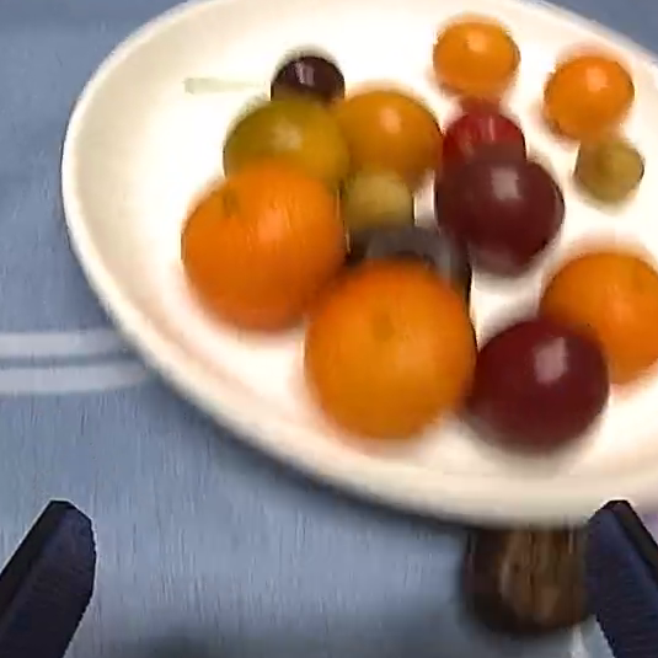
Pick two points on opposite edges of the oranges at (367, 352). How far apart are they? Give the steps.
True size ≈ 4.1 cm
Endpoints: (304, 352), (475, 352)
Size in pixels = 475 - 304 = 171 px
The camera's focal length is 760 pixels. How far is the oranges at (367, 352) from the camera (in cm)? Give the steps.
Depth = focal length * true size / size in pixels = 760 * 4.1 / 171 = 18.2 cm
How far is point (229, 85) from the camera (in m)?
0.280
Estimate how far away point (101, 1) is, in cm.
33.0
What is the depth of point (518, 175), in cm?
21.9
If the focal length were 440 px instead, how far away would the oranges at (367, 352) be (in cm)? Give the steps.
Depth = focal length * true size / size in pixels = 440 * 4.1 / 171 = 10.5 cm
